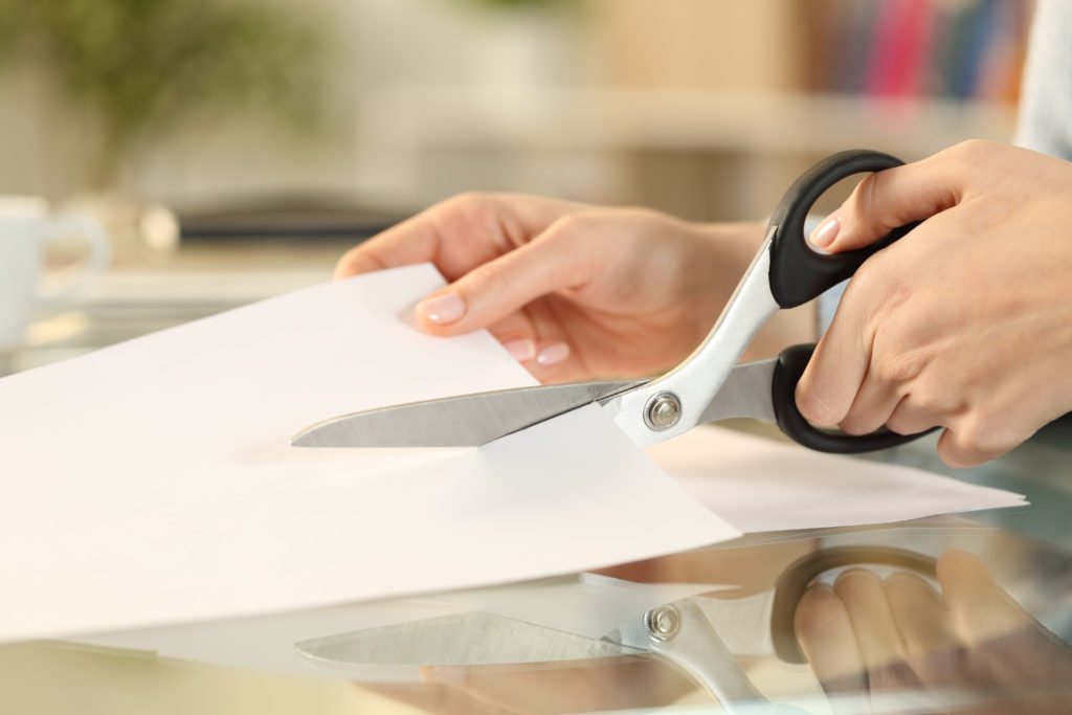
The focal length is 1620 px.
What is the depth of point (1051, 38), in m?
0.776
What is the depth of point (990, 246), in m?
0.508
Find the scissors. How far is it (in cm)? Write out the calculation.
Position in the image: (680, 385)
Edge pixels: (295, 445), (917, 222)
Apparent span = √((917 - 295)² + (445 - 222)²) = 661 px
Actual span ≈ 21.5 cm
Depth = focal length × actual span / apparent span = 1620 × 21.5 / 661 = 52.7 cm
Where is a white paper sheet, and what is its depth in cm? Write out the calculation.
Position in the image: (809, 484)
Edge pixels: (649, 454), (1022, 503)
Apparent span = √((1022 - 649)² + (503 - 454)²) = 376 px
Actual span ≈ 12.3 cm
Depth = focal length × actual span / apparent span = 1620 × 12.3 / 376 = 53.0 cm
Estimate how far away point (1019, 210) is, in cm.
51.0
